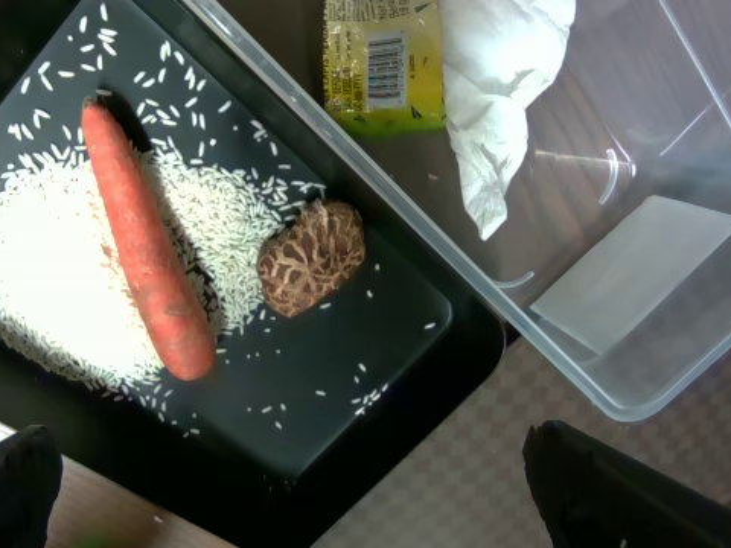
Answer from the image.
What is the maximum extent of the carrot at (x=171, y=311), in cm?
13.2 cm
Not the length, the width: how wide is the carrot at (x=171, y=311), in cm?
2.4 cm
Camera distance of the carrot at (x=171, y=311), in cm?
22.9 cm
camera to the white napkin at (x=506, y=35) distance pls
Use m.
0.218 m
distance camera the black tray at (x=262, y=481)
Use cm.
30.9 cm
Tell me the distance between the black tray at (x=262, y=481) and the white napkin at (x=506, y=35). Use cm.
27.7 cm
